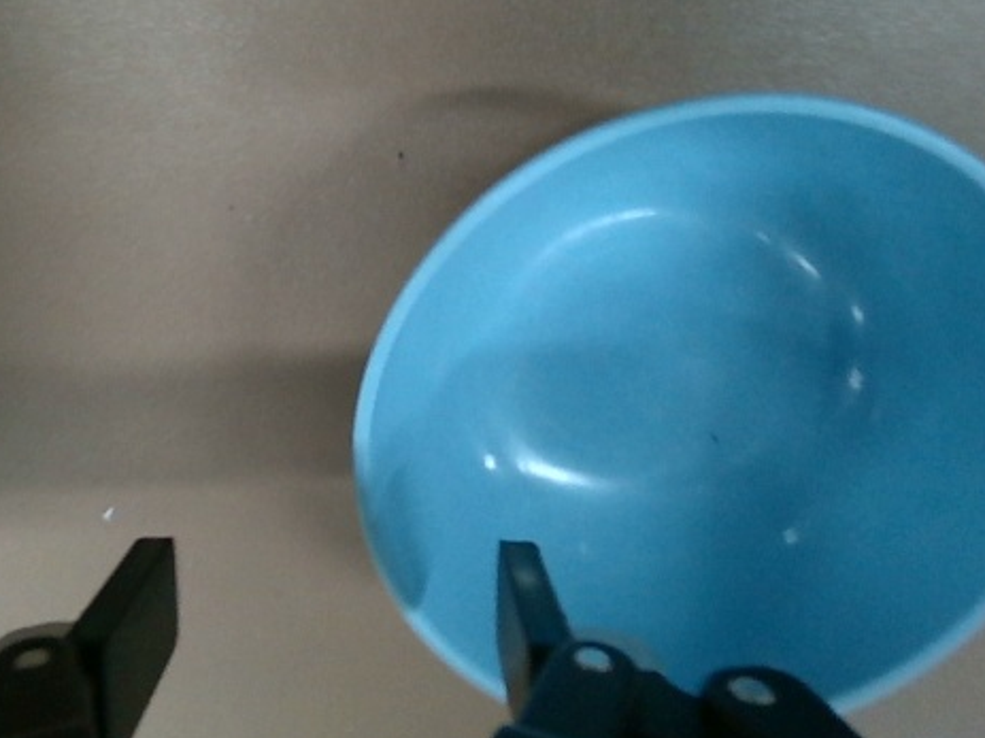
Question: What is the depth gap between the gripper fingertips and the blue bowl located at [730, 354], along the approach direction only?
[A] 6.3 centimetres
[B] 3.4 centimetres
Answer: B

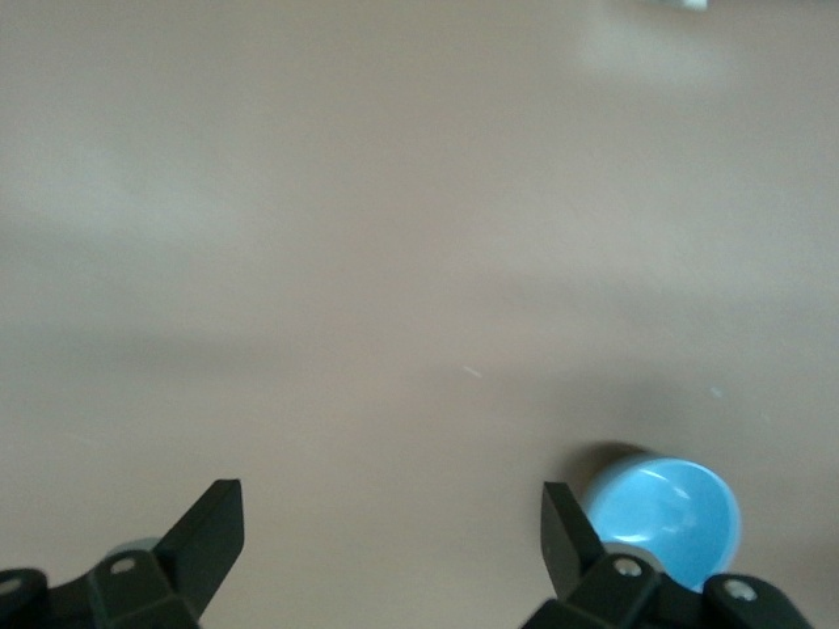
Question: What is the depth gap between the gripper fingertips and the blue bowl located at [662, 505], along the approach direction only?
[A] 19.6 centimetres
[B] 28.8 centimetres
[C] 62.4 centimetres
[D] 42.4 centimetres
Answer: B

